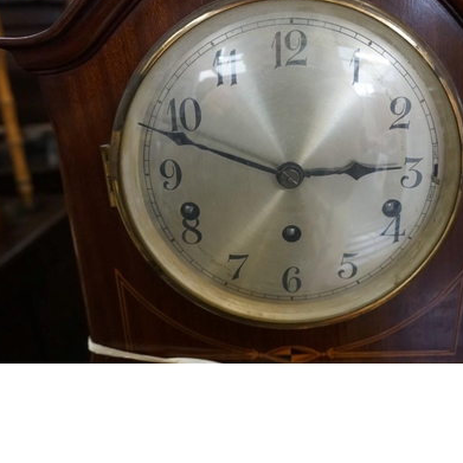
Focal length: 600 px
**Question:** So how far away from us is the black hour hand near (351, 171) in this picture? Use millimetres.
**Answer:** 352

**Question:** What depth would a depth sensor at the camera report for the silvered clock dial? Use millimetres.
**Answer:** 349

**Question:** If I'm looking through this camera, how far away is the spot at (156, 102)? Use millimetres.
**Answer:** 343

